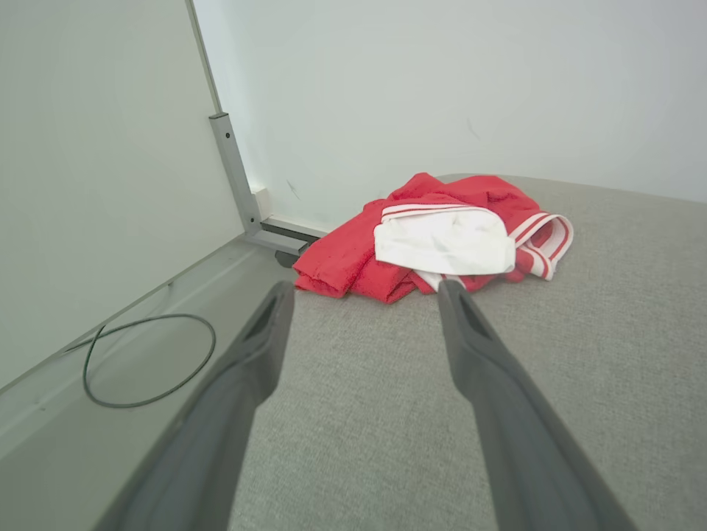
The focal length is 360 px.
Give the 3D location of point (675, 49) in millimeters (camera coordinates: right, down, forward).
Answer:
(434, -293, 454)

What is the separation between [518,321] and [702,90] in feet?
1.646

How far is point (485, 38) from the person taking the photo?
0.561 metres

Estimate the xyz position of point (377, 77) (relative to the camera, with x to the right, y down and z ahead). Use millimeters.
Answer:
(45, -350, 674)

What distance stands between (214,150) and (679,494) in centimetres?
90.4

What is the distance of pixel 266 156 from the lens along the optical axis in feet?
2.972

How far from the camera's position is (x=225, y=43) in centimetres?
80.8

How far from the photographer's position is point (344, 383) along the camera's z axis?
0.233 m

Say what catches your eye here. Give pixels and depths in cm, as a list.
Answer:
- pale panel (37,185): 56.5 cm
- garment (436,235): 28.0 cm

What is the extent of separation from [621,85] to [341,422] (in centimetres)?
60.7

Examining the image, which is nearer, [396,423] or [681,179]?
[396,423]

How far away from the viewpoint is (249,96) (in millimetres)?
846

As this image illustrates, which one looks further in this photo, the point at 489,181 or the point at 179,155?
the point at 179,155

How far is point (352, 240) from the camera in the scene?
325mm

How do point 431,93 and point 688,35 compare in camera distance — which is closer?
point 688,35

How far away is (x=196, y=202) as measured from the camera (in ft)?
2.672

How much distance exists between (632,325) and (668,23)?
1.576ft

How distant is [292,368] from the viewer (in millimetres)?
252
